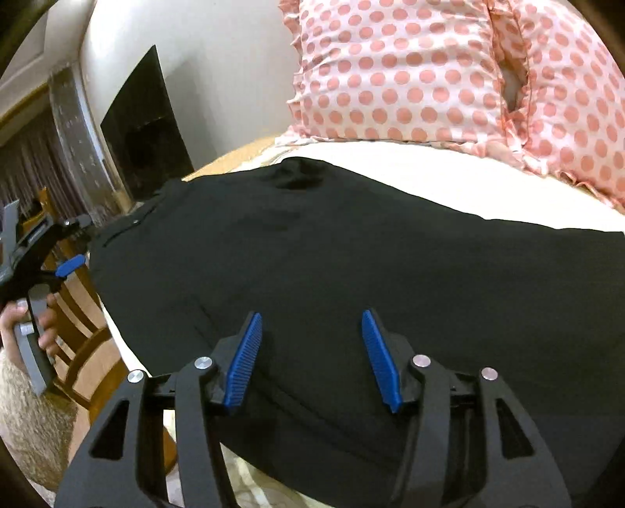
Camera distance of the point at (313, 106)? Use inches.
About 16.8 inches
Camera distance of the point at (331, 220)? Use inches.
About 8.1 inches
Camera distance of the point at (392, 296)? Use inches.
About 5.5 inches
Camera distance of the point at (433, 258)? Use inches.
About 5.9 inches
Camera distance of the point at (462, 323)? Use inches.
About 4.5 inches
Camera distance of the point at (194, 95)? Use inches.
About 28.8 inches
